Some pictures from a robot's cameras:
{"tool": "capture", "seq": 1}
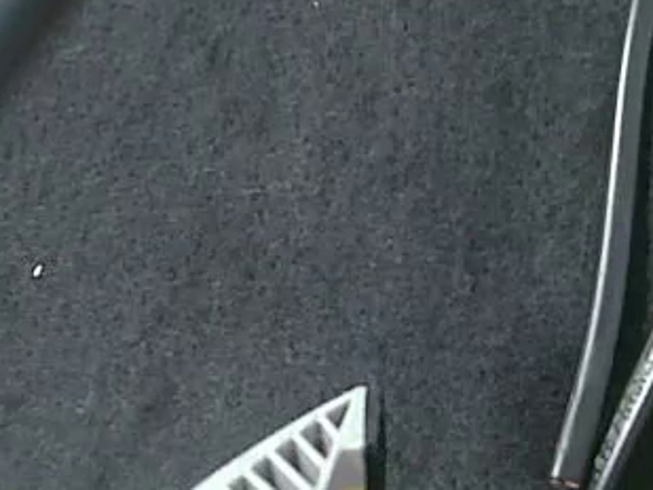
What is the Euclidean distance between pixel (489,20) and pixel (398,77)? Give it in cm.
1.7
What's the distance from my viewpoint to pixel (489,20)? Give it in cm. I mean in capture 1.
15.3
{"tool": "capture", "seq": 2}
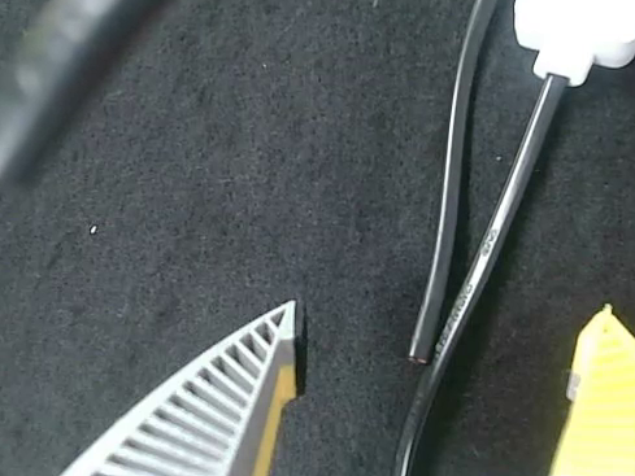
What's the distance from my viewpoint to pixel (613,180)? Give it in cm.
13.0
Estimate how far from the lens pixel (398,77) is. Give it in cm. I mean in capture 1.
15.7
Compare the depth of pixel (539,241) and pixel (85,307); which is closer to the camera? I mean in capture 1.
pixel (539,241)
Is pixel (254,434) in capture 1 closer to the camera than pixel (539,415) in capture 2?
no
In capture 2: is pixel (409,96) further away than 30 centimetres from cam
no
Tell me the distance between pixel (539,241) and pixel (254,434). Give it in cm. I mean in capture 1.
5.5
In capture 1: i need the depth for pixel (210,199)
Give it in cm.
16.7
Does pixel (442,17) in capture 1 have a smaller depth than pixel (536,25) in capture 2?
no
